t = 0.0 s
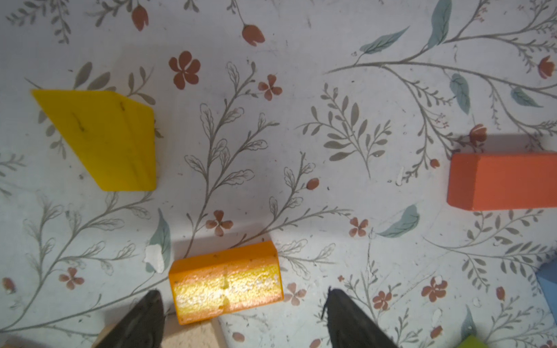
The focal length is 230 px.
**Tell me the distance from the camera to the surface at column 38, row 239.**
Approx. 4.2 inches

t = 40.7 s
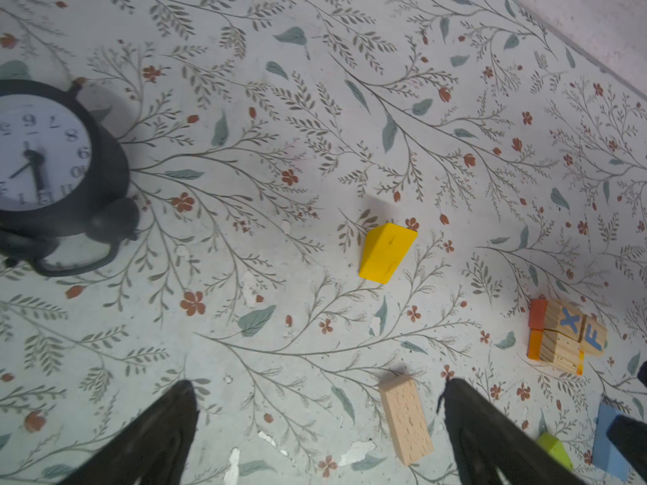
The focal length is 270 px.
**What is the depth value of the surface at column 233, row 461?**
Approx. 8.2 inches

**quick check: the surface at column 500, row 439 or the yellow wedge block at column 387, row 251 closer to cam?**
The surface at column 500, row 439

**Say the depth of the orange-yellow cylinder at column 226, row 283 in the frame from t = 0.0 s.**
Approx. 4.7 inches

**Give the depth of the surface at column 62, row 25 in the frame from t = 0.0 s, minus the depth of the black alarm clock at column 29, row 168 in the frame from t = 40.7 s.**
-3.0 inches

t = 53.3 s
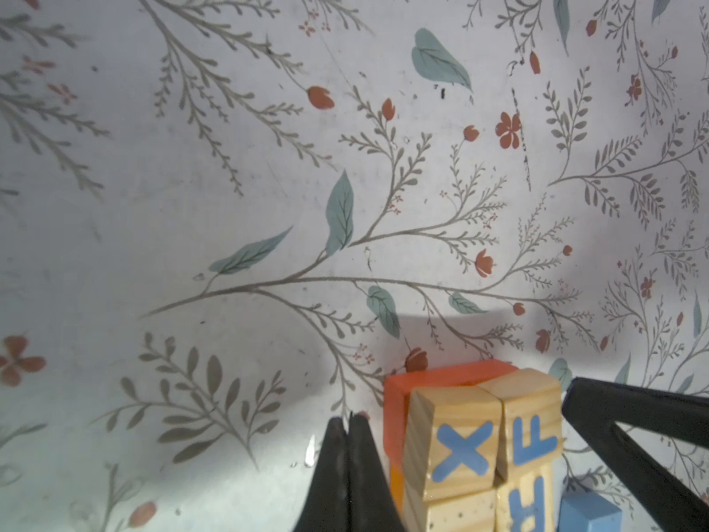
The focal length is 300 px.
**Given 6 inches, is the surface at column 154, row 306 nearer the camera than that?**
Yes

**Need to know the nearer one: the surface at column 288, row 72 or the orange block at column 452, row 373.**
The surface at column 288, row 72

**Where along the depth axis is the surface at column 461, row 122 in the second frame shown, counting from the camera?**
Approx. 12.1 inches

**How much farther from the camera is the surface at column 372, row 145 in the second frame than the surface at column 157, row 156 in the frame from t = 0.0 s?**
6.2 inches

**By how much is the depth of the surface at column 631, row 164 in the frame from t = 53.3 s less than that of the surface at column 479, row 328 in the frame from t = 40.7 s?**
3.8 inches

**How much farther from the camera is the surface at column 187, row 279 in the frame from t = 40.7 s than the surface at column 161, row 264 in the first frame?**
3.6 inches

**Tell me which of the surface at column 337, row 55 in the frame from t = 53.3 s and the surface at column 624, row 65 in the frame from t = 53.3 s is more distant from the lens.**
The surface at column 624, row 65 in the frame from t = 53.3 s

